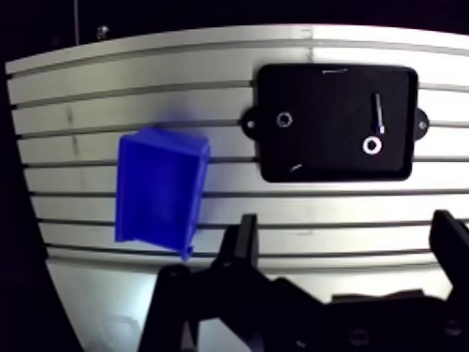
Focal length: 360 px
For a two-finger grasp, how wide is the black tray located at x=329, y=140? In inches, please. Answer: Close to 5.9 in.
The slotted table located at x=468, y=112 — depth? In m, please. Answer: The depth is 0.441 m.
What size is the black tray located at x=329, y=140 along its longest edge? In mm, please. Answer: Approximately 242 mm.
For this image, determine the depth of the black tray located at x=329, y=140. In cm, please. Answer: Around 45.5 cm.
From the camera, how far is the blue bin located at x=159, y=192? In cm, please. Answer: The depth is 49.1 cm.
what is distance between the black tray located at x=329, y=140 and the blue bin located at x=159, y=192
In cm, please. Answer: ~24.6 cm
